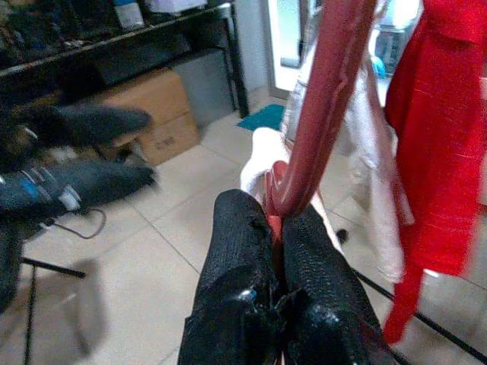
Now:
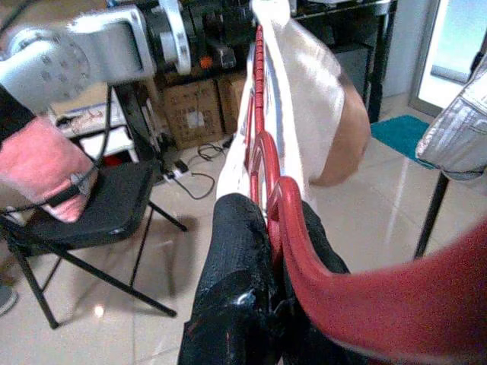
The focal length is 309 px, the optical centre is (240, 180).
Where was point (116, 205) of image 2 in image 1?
out of view
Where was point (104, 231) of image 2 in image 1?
out of view
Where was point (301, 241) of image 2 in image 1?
moved
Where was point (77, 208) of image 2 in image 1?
out of view
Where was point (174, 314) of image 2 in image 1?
out of view
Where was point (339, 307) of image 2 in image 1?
on the gripper
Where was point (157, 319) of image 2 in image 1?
out of view
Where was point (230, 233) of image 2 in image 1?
on the gripper
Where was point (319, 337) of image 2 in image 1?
on the gripper
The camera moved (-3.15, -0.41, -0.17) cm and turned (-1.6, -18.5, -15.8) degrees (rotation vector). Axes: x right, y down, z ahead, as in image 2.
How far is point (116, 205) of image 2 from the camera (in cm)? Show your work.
In image 1: out of view, so can't triangulate
Depth by eye ≈ 89.7 cm
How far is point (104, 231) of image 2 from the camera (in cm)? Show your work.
In image 1: out of view, so can't triangulate
Depth by eye ≈ 84.0 cm
